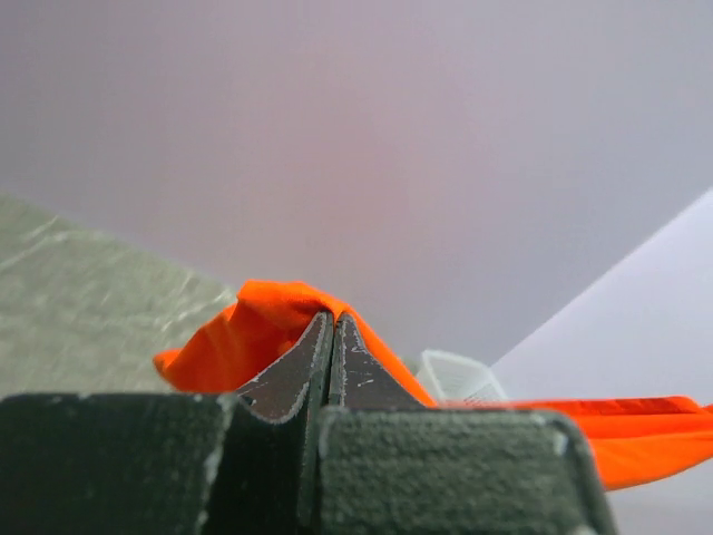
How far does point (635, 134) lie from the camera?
798 millimetres

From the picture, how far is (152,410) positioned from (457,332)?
3.489 ft

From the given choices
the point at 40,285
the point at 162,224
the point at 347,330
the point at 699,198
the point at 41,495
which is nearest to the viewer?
the point at 41,495

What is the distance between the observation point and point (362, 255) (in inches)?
34.08

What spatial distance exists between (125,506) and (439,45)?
0.729m

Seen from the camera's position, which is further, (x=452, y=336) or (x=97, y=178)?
(x=452, y=336)

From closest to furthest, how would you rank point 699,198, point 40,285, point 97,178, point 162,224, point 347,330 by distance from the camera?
point 347,330
point 40,285
point 97,178
point 162,224
point 699,198

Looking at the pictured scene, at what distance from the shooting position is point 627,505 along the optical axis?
2.619 feet

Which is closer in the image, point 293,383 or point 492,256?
point 293,383

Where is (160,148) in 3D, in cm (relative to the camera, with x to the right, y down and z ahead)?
(-30.3, -19.0, 67.7)

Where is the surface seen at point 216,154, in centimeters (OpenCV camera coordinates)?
(-22.2, -18.6, 69.7)

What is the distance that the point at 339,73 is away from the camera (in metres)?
0.652

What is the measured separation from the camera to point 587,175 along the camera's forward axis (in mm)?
838

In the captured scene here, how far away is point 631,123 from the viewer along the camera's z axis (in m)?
0.782

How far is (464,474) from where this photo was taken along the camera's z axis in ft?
0.100

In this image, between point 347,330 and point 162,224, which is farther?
point 162,224

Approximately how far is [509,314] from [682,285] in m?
0.346

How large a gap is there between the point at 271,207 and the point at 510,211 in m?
0.464

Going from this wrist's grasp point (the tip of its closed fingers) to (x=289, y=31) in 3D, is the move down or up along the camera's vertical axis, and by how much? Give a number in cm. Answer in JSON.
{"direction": "up", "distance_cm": 35.3}

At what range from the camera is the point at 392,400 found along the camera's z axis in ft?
0.255

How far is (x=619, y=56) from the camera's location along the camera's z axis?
0.705 m

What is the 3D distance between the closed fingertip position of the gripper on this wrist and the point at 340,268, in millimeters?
727

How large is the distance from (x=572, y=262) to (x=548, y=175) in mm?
250

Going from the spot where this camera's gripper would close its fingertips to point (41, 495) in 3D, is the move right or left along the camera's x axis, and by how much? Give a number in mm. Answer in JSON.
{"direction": "left", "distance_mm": 16}

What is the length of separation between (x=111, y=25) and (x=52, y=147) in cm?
20.9

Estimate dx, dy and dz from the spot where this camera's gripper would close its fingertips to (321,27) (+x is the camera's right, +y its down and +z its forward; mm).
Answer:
(-41, -360, 462)

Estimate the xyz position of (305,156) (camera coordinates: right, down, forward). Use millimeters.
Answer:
(-82, -189, 724)
